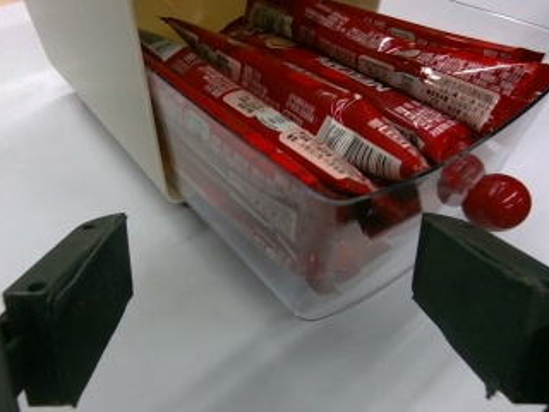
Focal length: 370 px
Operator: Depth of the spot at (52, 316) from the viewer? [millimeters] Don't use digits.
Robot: Sixty millimetres
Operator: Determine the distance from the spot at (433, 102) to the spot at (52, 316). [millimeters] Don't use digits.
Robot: One hundred thirty-nine millimetres
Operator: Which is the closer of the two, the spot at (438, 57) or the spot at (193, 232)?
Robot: The spot at (438, 57)
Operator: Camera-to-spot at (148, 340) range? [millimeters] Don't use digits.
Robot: One hundred forty millimetres
